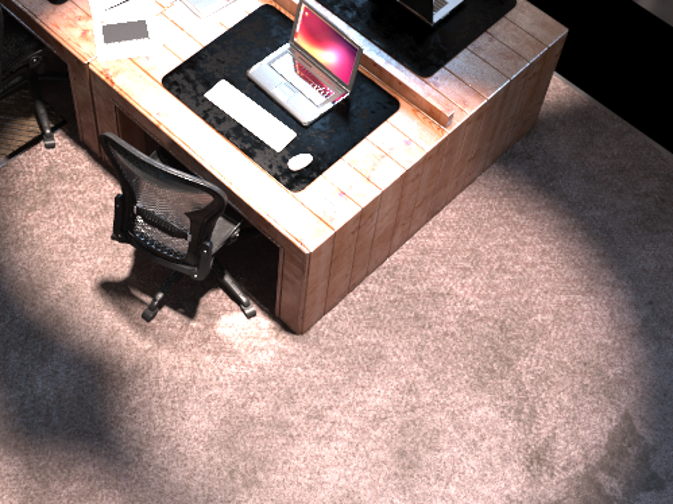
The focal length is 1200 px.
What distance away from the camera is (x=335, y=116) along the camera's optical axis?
5.16 meters

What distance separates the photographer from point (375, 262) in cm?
556

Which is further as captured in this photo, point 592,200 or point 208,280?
point 592,200

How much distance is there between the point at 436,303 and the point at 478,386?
1.43ft

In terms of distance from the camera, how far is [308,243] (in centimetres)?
483

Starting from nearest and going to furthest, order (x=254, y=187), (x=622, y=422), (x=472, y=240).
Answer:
1. (x=254, y=187)
2. (x=622, y=422)
3. (x=472, y=240)

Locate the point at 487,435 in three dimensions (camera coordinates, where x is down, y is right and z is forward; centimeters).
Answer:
(79, 65, 525)

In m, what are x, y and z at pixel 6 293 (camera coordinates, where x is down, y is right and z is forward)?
(0.19, -1.51, 5.43)

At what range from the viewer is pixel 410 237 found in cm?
574

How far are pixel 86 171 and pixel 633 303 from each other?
8.78 ft

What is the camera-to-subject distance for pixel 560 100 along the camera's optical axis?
20.5 ft

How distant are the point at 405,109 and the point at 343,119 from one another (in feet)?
0.92

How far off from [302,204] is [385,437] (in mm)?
1088

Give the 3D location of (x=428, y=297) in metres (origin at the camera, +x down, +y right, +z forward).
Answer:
(0.21, 0.42, 5.59)

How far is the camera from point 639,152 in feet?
20.0

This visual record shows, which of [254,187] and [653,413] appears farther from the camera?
[653,413]

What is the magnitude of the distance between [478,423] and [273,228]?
1.27 metres

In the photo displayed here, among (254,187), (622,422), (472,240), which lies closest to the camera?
(254,187)

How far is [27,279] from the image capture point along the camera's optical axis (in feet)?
17.9

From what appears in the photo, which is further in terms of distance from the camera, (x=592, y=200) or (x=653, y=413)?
(x=592, y=200)

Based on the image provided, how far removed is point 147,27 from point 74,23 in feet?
1.10

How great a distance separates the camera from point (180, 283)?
5517 mm

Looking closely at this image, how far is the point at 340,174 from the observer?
501 cm
